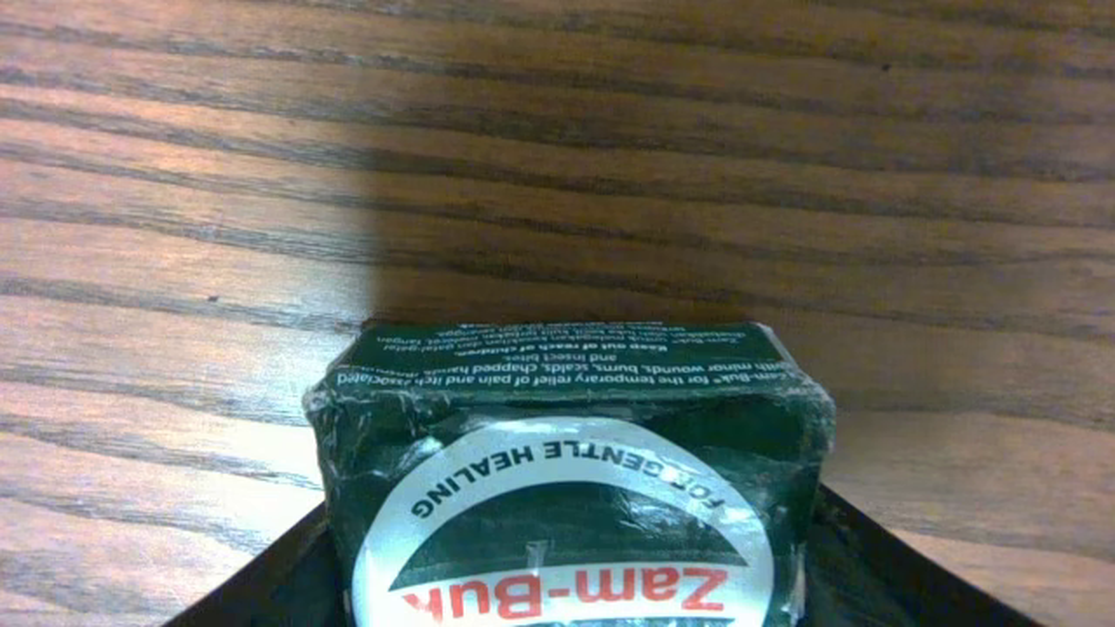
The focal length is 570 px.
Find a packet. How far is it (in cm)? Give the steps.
Pixel: (570, 464)
Edge pixels: (323, 475), (817, 475)
Span in pixels = 817 - 323 = 494 px
Physical span: about 5.8 cm
Distance from the camera = focal length * physical span / span in pixels = 570 * 5.8 / 494 = 6.7 cm
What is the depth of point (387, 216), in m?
0.083
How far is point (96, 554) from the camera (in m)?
0.101
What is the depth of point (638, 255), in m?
0.085
